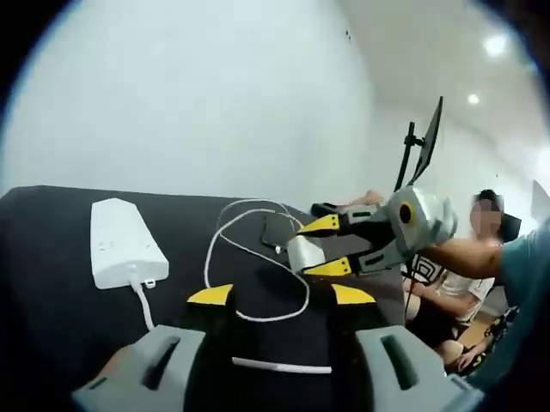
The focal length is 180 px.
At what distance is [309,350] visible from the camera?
14.7 centimetres

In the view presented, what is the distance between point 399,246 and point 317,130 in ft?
3.342

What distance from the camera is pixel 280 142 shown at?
84.9cm

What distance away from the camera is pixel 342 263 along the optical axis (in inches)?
7.93

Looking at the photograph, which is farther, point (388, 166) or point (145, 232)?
point (388, 166)

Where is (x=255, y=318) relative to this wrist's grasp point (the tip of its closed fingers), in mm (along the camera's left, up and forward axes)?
(23, -77, 55)

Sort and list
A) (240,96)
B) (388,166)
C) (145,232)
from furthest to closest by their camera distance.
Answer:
(388,166) → (240,96) → (145,232)

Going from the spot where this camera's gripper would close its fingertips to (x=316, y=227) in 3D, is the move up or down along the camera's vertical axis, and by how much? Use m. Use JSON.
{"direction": "up", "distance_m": 0.024}

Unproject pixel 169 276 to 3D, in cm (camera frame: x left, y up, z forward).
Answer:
(13.9, -8.9, 19.2)

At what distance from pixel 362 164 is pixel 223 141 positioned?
1.881 metres

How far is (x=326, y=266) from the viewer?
0.202 metres

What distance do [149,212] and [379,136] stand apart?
2.429m

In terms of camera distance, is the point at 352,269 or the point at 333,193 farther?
the point at 333,193

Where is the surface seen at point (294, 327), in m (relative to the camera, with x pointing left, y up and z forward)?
(-0.019, -0.141, 0.180)

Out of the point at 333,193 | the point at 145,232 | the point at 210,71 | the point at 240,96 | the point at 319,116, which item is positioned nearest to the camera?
the point at 145,232

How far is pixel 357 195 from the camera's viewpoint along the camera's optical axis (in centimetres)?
219.6

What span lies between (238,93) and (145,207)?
50.0 centimetres

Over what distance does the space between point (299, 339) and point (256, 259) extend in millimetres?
178

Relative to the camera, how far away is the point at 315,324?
0.193 m

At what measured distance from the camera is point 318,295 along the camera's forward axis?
0.259 metres

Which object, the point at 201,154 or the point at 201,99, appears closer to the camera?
the point at 201,99

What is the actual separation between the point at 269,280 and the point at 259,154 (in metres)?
0.618

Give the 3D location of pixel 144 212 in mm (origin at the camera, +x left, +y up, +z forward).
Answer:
(301, -11, 331)

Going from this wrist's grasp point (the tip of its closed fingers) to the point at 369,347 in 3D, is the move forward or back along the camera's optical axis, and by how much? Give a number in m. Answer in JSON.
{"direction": "back", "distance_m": 0.081}

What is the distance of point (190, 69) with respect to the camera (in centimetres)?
39.3

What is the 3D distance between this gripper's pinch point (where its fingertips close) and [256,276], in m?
0.157

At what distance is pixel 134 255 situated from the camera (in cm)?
15.3
